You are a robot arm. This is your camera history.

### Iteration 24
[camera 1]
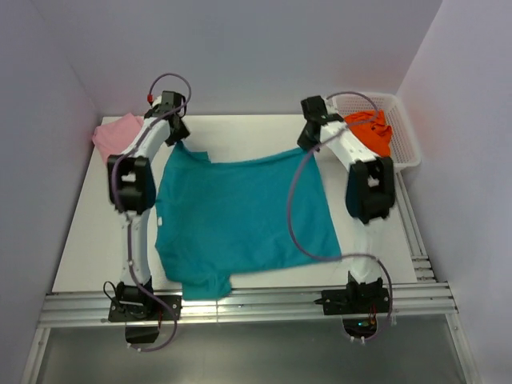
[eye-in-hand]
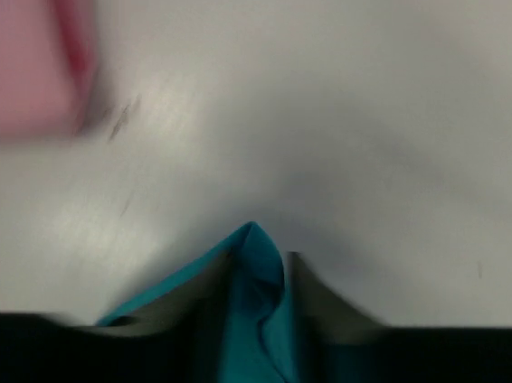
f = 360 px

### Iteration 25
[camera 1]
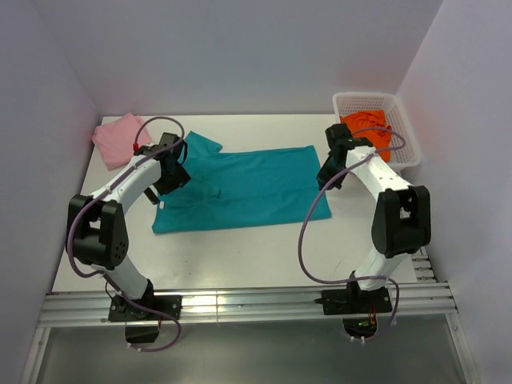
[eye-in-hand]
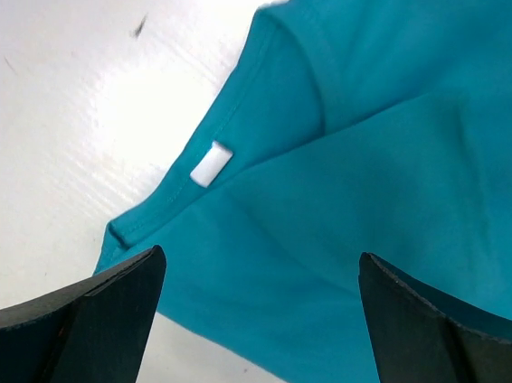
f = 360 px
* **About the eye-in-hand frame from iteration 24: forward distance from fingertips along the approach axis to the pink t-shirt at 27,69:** 1.9 inches
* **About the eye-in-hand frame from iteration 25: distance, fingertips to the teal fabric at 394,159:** 4.2 inches
